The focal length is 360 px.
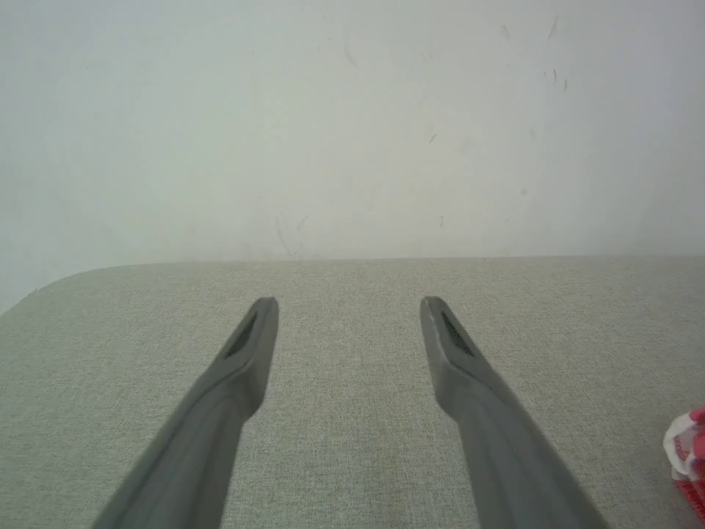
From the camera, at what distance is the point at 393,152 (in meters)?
0.542

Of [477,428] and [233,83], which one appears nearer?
[477,428]

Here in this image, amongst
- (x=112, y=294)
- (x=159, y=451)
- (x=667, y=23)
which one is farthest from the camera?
(x=667, y=23)

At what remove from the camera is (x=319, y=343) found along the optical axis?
0.290 meters

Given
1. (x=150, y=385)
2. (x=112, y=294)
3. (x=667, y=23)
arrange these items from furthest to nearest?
(x=667, y=23), (x=112, y=294), (x=150, y=385)

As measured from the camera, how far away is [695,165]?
0.541m

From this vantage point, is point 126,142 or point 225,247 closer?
point 126,142

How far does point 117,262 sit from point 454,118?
0.608 metres

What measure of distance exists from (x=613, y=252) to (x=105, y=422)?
0.749 m

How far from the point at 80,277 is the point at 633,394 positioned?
57.9 centimetres

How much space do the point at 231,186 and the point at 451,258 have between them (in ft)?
1.164

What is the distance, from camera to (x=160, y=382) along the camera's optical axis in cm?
26.1

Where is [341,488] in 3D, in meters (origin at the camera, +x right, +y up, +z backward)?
(-0.006, -0.120, -0.186)

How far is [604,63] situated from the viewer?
0.477 metres

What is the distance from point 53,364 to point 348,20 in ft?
1.603

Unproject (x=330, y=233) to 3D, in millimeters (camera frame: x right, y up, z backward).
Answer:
(-38, 52, -608)

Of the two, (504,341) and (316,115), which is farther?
(316,115)

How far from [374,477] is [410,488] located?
0.80 inches

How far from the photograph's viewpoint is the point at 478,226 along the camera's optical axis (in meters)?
0.598

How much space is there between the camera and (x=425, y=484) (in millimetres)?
186

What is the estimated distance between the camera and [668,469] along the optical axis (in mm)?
183

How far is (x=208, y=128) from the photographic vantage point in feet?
1.734

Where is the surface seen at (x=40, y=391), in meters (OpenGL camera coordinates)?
(-0.234, -0.095, -0.262)
